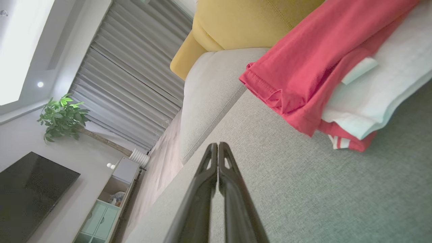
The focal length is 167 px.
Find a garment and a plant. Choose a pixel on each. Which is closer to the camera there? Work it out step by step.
Garment: pixel (317, 74), depth ≈ 14.1 cm
Plant: pixel (62, 116), depth ≈ 262.7 cm
Depths: 14.1 < 262.7
Closer: garment
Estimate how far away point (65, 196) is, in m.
2.102
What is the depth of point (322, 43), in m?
0.161
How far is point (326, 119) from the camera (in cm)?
13.9
